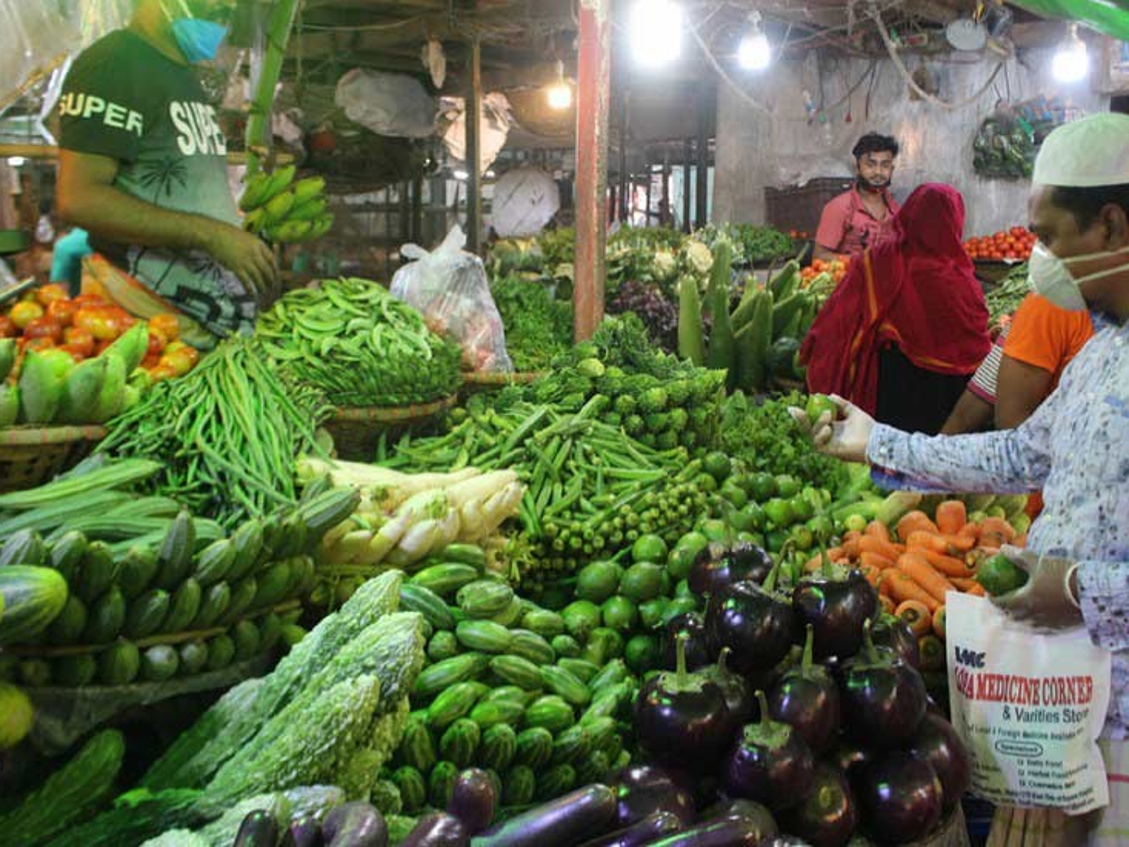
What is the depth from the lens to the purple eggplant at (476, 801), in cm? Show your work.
Edges: (472, 768), (472, 835)
Physical size parallel to the image plane ≈ 9.0 cm
Apparent size = 835 - 768 = 67 px
Focal length ≈ 1030 px
Distance = focal length · physical size / apparent size = 1030 · 9.0 / 67 = 138.4 cm
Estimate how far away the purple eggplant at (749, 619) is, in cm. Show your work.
Edges: (748, 573), (748, 677)
Physical size parallel to the image plane ≈ 21.3 cm
Apparent size = 677 - 573 = 104 px
Distance = focal length · physical size / apparent size = 1030 · 21.3 / 104 = 211.0 cm
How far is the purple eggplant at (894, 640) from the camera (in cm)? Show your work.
Edges: (870, 625), (918, 654)
Physical size parallel to the image plane ≈ 13.2 cm
Apparent size = √((918 - 870)² + (654 - 625)²) = 56 px
Distance = focal length · physical size / apparent size = 1030 · 13.2 / 56 = 242.8 cm
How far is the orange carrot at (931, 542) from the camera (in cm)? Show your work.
Edges: (908, 536), (949, 546)
Physical size parallel to the image plane ≈ 13.5 cm
Apparent size = √((949 - 908)² + (546 - 536)²) = 42 px
Distance = focal length · physical size / apparent size = 1030 · 13.5 / 42 = 331.1 cm
